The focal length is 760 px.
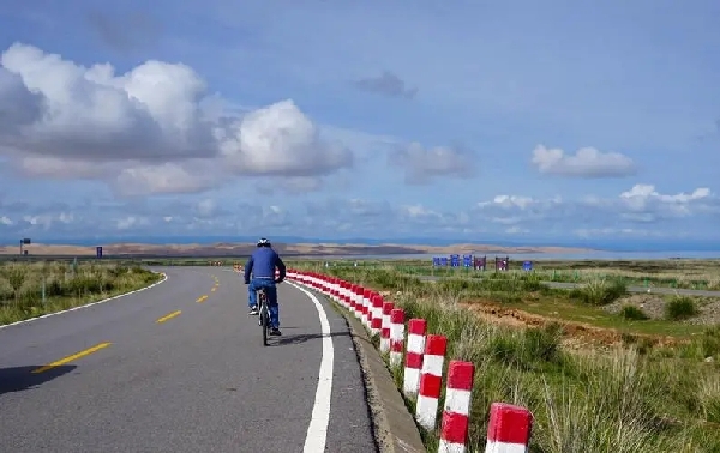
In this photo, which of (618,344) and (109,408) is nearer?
(109,408)

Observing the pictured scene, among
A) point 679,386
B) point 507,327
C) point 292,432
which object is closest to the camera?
point 292,432

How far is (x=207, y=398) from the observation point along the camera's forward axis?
821 centimetres

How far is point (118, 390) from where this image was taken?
28.6 ft

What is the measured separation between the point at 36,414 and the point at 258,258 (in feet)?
21.1

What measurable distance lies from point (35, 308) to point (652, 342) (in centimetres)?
1830

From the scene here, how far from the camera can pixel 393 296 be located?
83.0 ft

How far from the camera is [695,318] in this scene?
1038 inches

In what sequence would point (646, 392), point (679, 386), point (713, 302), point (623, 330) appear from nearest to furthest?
point (646, 392), point (679, 386), point (623, 330), point (713, 302)

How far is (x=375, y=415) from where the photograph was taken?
24.3 feet

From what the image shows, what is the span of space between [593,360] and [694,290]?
27711 mm

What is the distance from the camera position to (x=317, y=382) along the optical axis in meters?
9.23

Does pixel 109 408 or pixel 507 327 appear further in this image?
pixel 507 327

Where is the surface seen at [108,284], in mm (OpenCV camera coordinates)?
(-13763, 3186, 41812)

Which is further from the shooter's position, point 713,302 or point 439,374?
point 713,302

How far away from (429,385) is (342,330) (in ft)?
28.3

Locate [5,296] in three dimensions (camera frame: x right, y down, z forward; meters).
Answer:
(-15.73, 3.11, 33.88)

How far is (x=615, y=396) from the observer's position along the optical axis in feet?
29.7

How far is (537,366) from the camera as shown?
45.4ft

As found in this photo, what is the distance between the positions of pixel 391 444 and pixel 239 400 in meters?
2.43

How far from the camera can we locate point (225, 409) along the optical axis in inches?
301

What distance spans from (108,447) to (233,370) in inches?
159

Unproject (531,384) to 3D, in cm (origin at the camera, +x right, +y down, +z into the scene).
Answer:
(221, 204, 986)
